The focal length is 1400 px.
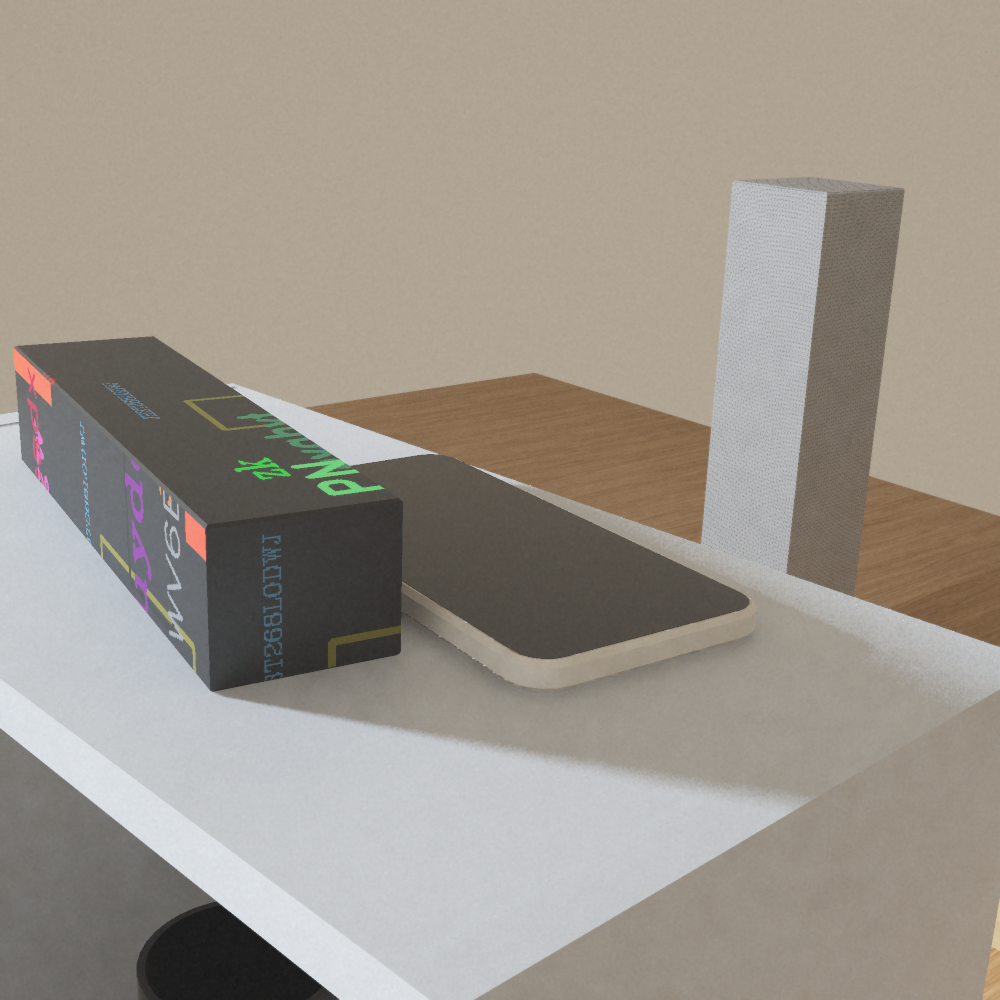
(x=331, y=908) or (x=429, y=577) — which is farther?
(x=429, y=577)

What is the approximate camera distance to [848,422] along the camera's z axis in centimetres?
322.7

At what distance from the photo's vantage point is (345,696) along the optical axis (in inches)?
12.36

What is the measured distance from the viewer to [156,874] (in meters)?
0.616

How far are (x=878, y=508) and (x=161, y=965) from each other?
475.0 cm

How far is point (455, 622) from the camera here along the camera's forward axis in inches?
13.30

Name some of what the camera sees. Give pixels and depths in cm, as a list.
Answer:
- box (213, 511): 30.9 cm

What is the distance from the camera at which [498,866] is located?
25.2cm

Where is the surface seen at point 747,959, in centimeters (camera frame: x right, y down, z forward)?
(4.9, 9.1, 27.5)

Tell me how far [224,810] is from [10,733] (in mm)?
79

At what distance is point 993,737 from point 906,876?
41mm

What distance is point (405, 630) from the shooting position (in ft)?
1.148

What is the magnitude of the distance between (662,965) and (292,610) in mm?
116

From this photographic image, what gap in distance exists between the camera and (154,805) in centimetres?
27.2

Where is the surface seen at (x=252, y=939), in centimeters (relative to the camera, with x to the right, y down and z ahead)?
(-10.0, 17.7, 56.1)

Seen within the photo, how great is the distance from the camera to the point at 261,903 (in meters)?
0.249

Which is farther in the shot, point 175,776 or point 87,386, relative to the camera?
point 87,386

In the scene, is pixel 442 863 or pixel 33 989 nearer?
pixel 442 863
